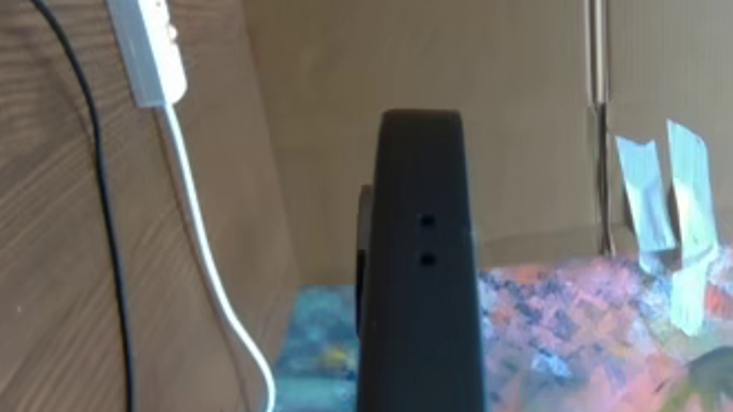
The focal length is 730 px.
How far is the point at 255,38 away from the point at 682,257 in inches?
26.21

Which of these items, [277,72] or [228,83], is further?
[277,72]

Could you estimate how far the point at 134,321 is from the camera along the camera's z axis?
505 millimetres

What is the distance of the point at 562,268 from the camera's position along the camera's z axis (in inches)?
41.16

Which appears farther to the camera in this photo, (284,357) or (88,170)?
(284,357)

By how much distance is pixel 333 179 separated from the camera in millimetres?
993

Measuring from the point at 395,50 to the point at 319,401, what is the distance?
1.815 ft

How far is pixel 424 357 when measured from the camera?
0.082 metres

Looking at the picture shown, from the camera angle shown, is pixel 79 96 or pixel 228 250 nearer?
pixel 79 96

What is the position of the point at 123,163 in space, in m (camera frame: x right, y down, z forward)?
(-0.170, -0.029, 0.526)

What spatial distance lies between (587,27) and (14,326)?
767mm

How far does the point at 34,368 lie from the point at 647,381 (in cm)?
96.5

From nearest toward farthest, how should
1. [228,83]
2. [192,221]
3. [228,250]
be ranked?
1. [192,221]
2. [228,250]
3. [228,83]

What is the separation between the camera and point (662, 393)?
1105 millimetres

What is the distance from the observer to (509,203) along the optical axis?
1.000 m

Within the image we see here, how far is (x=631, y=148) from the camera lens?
965 millimetres

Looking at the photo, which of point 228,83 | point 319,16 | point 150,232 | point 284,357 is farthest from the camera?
point 284,357

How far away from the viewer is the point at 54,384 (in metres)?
0.399

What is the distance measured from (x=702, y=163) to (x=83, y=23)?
0.801 m

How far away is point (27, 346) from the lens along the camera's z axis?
38.0 cm

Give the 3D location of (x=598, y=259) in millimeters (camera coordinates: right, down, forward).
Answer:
(339, 78, 1035)

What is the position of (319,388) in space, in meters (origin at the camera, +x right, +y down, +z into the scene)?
(-0.072, 0.286, 1.121)

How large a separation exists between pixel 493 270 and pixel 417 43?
1.124 ft
